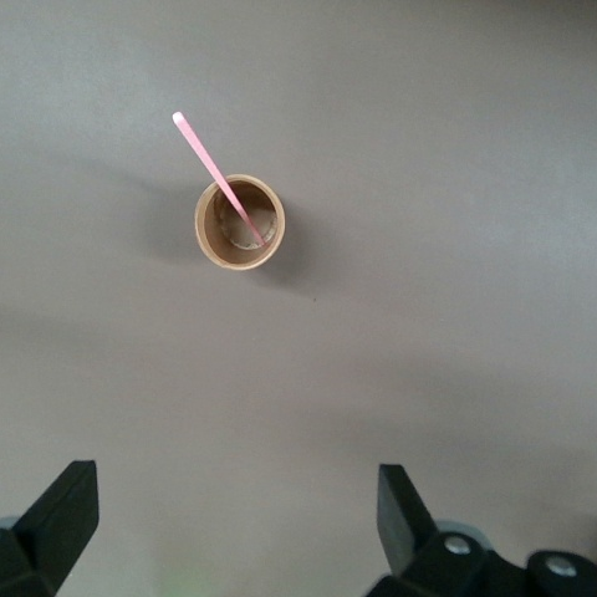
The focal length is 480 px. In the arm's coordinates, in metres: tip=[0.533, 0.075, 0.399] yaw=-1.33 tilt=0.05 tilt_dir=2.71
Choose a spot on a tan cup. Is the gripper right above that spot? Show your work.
Tan cup: at (236, 241)
Going straight down, the gripper lands at: (272, 297)
Gap right in the picture ≈ -0.039 m
Gap up in the picture ≈ 0.066 m
Picture right, in the arm's axes = (cos(yaw), sin(yaw)) = (cos(-1.33), sin(-1.33)) = (0.238, -0.971)
Picture up, in the arm's axes = (-sin(yaw), cos(yaw)) = (0.971, 0.238)
Move = gap right * picture right + gap up * picture up = -0.039 * (0.238, -0.971) + 0.066 * (0.971, 0.238) = (0.055, 0.054) m
New position = tip + move = (0.533, 0.075) + (0.055, 0.054) = (0.588, 0.129) m
Length of the move = sqrt(0.055^2 + 0.054^2) = 0.077 m
Lined up (within 0.02 m)? 0.077 >= 0.02, so no
